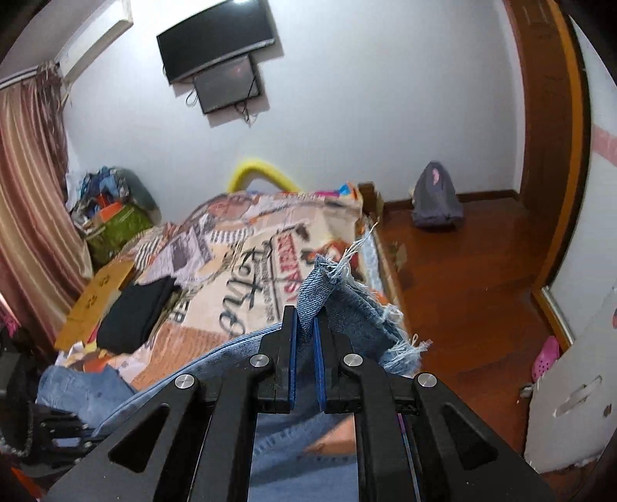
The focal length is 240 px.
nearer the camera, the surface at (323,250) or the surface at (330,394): the surface at (330,394)
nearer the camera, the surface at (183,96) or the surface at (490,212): the surface at (183,96)
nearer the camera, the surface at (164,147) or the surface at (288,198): the surface at (288,198)
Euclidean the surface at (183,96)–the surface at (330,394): 175 centimeters
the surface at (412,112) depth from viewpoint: 122 centimeters
